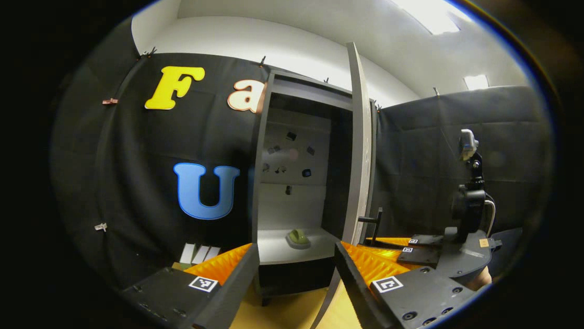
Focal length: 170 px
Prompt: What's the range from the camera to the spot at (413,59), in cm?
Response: Roughly 124.6 centimetres.

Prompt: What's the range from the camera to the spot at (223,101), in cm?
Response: Roughly 76.4 centimetres.

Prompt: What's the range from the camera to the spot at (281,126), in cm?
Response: Roughly 74.4 centimetres.

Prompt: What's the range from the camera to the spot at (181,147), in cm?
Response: Roughly 67.7 centimetres.

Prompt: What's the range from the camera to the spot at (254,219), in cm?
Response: Roughly 40.3 centimetres.

